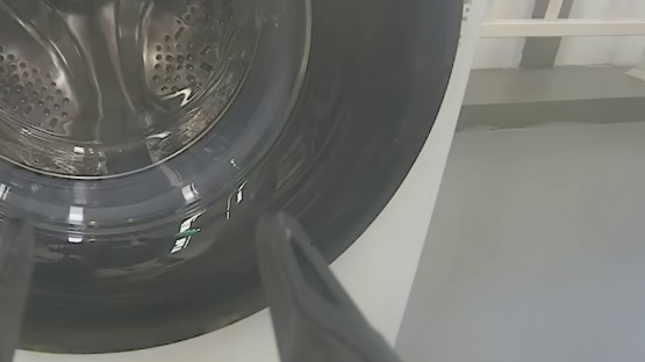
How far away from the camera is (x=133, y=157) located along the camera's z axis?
0.456m

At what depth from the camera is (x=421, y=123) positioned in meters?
0.437

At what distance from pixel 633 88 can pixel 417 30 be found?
139.8 cm

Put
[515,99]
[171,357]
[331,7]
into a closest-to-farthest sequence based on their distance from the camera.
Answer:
1. [331,7]
2. [171,357]
3. [515,99]

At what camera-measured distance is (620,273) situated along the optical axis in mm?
1042

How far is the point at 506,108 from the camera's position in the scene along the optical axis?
147.6cm

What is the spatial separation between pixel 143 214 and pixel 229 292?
0.092 m

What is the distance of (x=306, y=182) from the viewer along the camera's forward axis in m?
0.447

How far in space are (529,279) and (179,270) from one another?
696 millimetres

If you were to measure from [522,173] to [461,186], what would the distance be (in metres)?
0.153

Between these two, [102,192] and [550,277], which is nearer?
[102,192]

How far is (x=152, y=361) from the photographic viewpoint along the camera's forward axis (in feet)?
1.717

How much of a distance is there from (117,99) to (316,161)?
16.3cm

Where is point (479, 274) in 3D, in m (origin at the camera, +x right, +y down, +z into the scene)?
(0.229, 0.140, 0.989)

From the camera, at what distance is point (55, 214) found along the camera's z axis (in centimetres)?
41.7

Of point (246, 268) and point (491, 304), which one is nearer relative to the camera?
point (246, 268)

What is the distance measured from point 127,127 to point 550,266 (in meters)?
0.789

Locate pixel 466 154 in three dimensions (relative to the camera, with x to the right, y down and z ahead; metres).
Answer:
(0.292, -0.059, 1.341)

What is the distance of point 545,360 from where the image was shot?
0.846m

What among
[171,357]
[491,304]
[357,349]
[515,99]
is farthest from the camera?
[515,99]

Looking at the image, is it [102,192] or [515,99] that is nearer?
[102,192]

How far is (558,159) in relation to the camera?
1388 millimetres

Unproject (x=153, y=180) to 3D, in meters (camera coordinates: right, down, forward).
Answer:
(-0.136, 0.001, 0.462)
